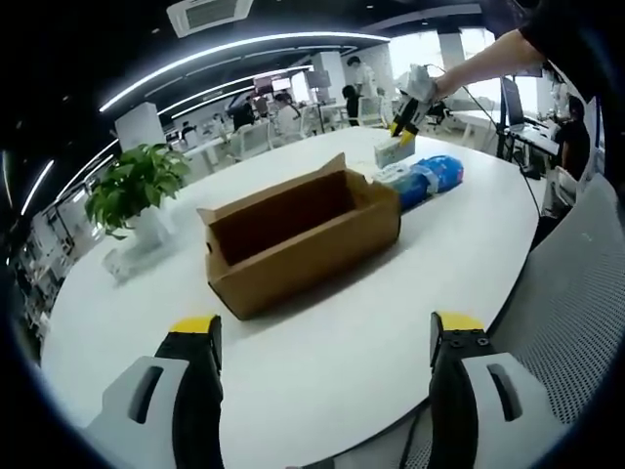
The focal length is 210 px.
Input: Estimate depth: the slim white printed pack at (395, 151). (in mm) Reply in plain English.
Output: The z-distance from the camera to the slim white printed pack at (395, 151) is 457 mm.
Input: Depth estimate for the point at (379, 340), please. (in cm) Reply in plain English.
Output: The point at (379, 340) is at a depth of 21.0 cm.
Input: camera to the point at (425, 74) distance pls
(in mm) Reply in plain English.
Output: The distance from the camera to the point at (425, 74) is 288 mm.
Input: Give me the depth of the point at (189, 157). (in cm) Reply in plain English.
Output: The range from the camera to the point at (189, 157) is 253.9 cm.
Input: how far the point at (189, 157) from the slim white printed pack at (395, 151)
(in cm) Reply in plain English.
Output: In the real scene, the point at (189, 157) and the slim white printed pack at (395, 151) are separated by 311.7 cm, point to point.
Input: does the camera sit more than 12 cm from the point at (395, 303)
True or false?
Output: true
